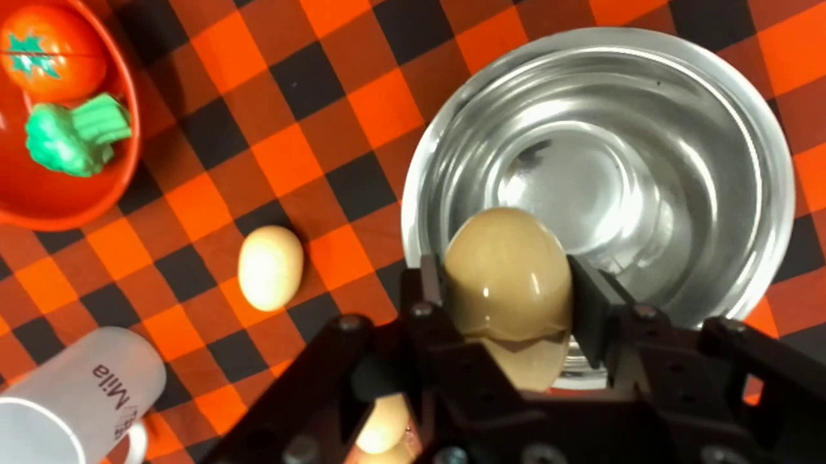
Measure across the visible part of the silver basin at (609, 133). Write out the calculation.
Real size ≈ 19.0 cm
Opposite edges: (429, 125), (793, 207)
Apparent size = √((793 - 429)² + (207 - 125)²) = 373 px
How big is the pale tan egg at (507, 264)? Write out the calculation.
Real size ≈ 4.5 cm
Opposite edges: (504, 207), (512, 340)
Apparent size = √((512 - 504)² + (340 - 207)²) = 133 px
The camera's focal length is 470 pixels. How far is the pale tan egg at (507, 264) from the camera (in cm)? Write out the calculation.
Distance = focal length × real size / apparent size = 470 × 4.5 / 133 = 15.9 cm
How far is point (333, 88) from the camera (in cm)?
32.2
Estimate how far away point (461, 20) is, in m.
0.301
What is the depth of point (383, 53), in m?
0.312
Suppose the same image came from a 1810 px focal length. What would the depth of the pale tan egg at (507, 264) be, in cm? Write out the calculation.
Distance = focal length × real size / apparent size = 1810 × 4.5 / 133 = 61.2 cm
